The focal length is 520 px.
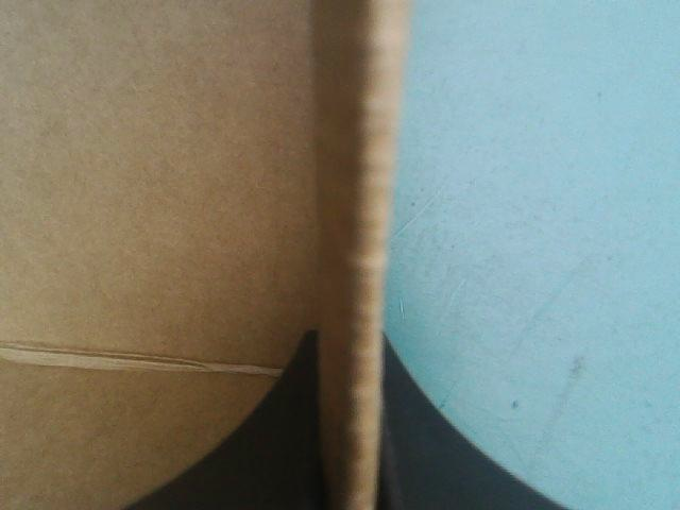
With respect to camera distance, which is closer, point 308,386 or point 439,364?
point 308,386

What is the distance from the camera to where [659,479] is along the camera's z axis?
0.879 feet

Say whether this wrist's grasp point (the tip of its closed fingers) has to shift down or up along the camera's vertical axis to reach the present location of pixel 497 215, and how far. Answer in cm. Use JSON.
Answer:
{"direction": "up", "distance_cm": 4.0}

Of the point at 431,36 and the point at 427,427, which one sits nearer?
the point at 427,427

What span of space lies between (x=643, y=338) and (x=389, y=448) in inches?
9.92

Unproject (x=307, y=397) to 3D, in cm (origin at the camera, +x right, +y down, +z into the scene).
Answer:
(-0.5, 2.8, 8.9)

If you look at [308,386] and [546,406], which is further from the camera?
[546,406]

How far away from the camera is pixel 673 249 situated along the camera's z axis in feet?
0.916

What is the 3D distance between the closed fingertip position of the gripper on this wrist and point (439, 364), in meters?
0.170

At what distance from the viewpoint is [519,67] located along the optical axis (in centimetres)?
29.2

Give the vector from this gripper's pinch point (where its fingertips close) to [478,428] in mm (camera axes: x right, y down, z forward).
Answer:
(71, 71, 152)

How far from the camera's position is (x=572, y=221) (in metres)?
0.283

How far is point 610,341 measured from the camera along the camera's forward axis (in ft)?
0.905

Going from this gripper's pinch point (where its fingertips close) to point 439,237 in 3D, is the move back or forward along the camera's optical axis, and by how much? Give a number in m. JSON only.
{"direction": "forward", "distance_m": 0.163}

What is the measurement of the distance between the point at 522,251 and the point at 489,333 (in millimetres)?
47

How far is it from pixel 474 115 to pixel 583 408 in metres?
0.165

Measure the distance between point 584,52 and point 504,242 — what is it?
0.375ft

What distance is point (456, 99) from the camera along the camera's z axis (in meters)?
0.292

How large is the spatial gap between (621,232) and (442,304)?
0.334 feet

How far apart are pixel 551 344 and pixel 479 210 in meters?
0.079

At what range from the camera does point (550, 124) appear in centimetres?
28.8

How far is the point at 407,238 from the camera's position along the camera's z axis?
0.938 feet

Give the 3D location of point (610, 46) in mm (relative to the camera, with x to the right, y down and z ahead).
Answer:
(149, -101, 290)

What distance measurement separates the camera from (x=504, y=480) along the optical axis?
0.067 meters

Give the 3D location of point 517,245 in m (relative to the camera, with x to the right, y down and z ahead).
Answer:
(0.096, 0.008, 0.283)
